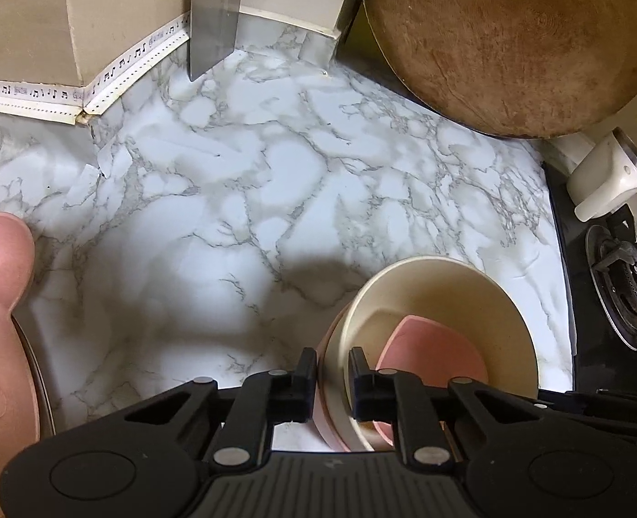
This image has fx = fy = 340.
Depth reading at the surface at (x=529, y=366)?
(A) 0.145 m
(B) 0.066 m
A
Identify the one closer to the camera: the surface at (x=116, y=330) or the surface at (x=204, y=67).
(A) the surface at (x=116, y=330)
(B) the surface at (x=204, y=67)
A
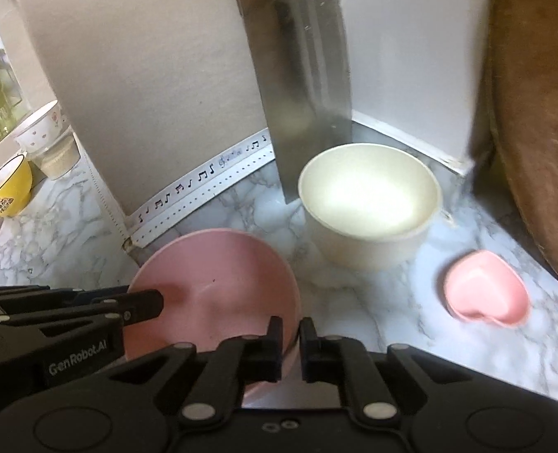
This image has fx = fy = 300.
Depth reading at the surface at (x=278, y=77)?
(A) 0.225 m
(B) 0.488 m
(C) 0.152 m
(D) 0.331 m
A
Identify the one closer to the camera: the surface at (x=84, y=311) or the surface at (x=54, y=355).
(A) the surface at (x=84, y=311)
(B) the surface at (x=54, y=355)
B
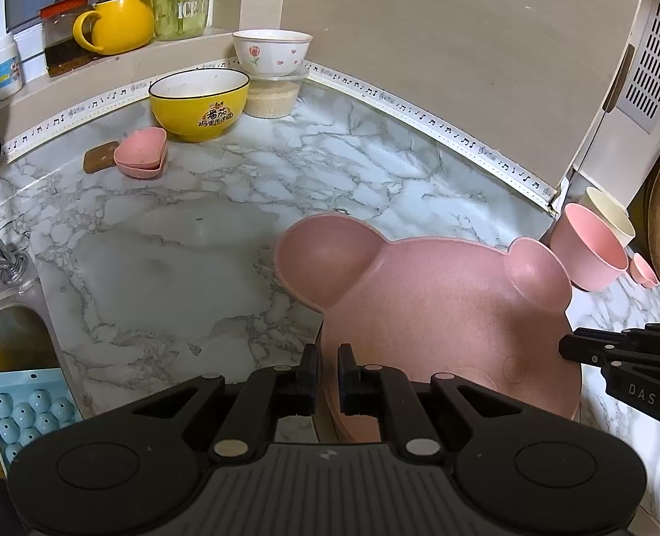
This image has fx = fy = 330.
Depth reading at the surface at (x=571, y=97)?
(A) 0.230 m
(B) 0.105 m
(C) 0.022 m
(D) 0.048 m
A
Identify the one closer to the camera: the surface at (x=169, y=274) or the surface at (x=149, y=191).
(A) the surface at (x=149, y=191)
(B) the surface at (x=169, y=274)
B
